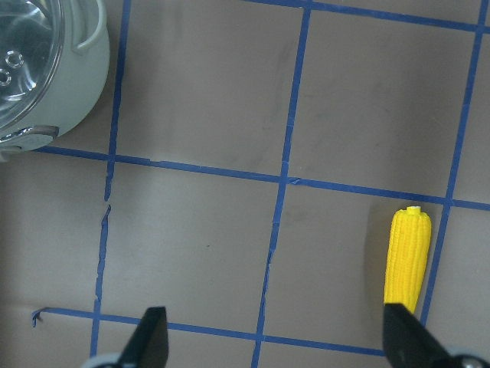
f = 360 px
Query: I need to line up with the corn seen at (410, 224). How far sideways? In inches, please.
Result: About 7.8in to the right.
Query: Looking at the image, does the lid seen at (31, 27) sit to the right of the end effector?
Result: no
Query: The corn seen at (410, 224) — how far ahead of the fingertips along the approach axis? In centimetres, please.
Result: Approximately 30.3cm.
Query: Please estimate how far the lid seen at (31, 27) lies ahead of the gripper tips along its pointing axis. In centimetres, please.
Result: 27.8cm from the fingertips.
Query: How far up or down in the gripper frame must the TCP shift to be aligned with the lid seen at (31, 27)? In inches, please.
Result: Shift 8.5in up.
